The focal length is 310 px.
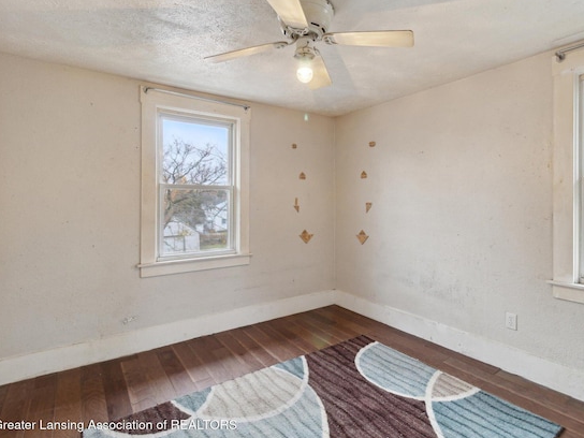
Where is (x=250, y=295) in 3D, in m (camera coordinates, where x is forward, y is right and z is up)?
(3.50, -0.46, -0.86)

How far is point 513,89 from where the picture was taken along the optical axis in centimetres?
238

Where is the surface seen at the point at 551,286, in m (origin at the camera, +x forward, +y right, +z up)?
(2.22, 1.91, -0.49)

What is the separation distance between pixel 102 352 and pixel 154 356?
1.35 feet

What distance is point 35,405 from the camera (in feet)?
7.04

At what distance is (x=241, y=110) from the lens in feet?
11.0

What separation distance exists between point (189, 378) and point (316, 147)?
113 inches

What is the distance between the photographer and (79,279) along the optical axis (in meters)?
2.64

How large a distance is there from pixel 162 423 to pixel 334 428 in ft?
3.46

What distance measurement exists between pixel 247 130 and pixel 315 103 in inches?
32.5

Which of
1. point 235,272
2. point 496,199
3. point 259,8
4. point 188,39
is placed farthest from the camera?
point 235,272

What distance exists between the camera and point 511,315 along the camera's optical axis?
2431mm

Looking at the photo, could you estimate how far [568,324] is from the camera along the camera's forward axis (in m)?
2.14

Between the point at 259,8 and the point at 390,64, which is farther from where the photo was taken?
the point at 390,64

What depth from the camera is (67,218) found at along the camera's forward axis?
2.59 m

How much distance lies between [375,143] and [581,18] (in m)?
1.95

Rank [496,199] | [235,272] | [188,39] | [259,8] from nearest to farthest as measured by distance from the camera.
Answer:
[259,8]
[188,39]
[496,199]
[235,272]

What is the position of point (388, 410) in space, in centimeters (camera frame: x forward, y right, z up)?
(203, 64, -126)

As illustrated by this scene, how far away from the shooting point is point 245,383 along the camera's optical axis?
2.35 metres

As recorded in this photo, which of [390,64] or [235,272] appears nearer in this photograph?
[390,64]

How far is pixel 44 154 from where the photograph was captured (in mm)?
2505

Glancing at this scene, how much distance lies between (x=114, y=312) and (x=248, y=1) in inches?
103

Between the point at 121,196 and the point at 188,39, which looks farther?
the point at 121,196
